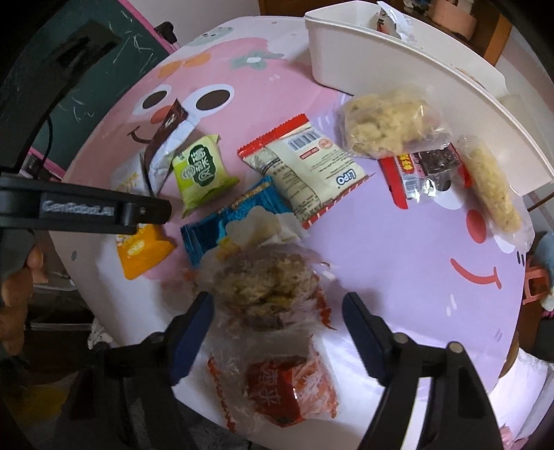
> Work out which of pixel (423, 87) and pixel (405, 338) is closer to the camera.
pixel (405, 338)
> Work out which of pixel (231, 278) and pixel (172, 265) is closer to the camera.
pixel (231, 278)
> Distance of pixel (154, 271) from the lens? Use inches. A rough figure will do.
6 inches
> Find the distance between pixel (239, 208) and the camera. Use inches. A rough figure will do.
5 inches
